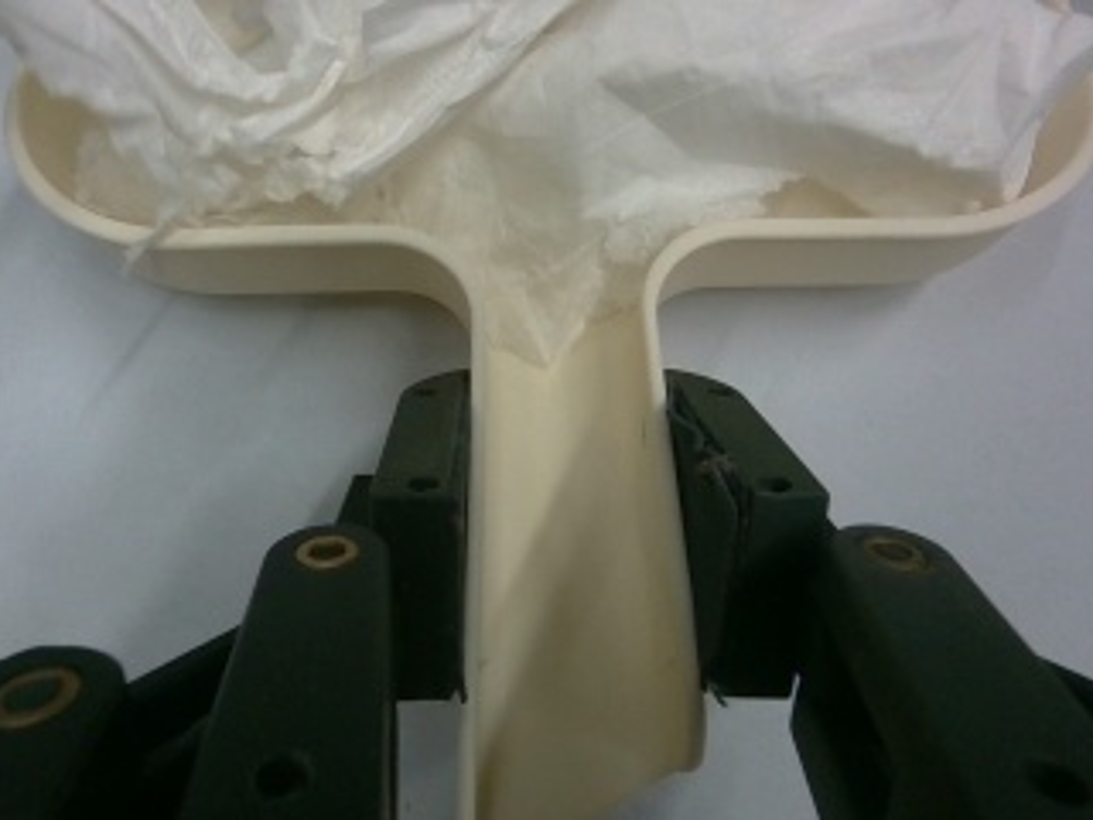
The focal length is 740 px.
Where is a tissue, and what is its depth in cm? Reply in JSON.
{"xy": [541, 128], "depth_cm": 10.4}
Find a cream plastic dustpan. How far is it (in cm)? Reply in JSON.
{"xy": [582, 715], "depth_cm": 8.5}
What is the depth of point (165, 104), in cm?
10.4
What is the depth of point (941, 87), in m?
0.101
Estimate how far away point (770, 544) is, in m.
0.071
